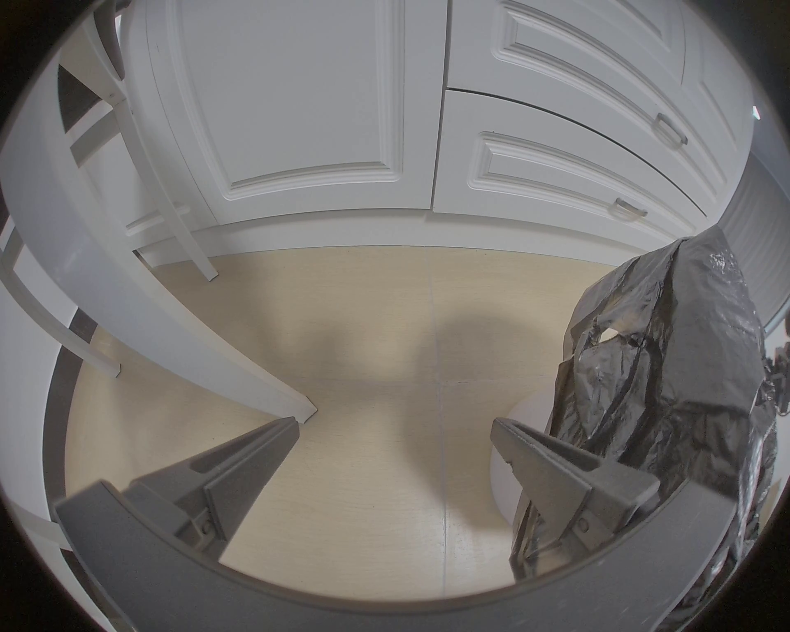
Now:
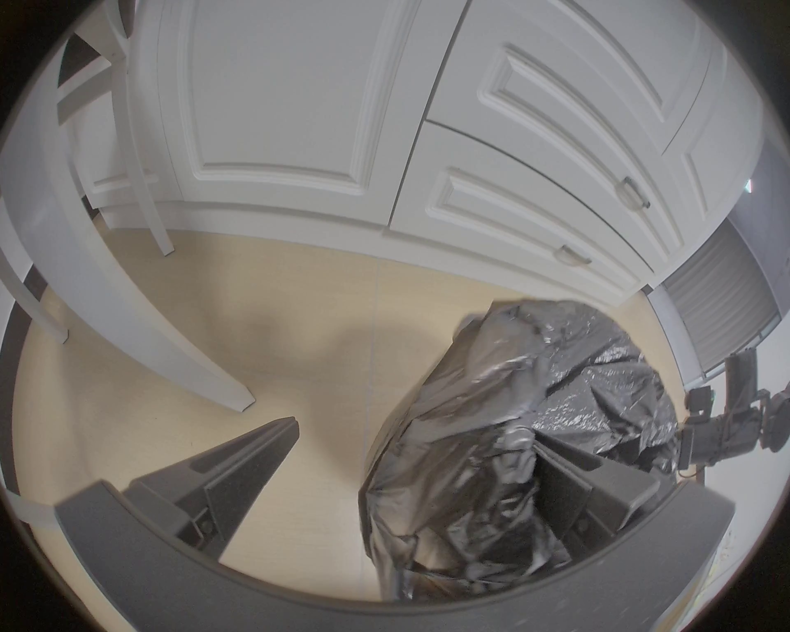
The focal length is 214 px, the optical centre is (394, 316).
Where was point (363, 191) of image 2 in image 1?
[398, 177]
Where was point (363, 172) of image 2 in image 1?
[394, 156]
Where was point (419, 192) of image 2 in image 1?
[457, 166]
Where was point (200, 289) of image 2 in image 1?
[249, 305]
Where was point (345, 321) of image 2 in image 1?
[403, 316]
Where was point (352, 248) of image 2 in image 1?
[396, 241]
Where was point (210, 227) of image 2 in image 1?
[250, 247]
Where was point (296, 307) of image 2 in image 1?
[349, 308]
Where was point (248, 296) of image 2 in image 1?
[298, 304]
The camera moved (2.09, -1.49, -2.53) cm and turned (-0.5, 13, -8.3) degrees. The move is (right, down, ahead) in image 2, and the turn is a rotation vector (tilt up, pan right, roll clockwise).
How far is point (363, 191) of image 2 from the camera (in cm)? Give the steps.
In image 1: (398, 177)
Lens distortion: too large to triangulate
Depth ≈ 29.9 cm
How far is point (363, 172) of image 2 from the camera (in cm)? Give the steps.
In image 1: (394, 156)
Lens distortion: too large to triangulate
Depth ≈ 27.2 cm
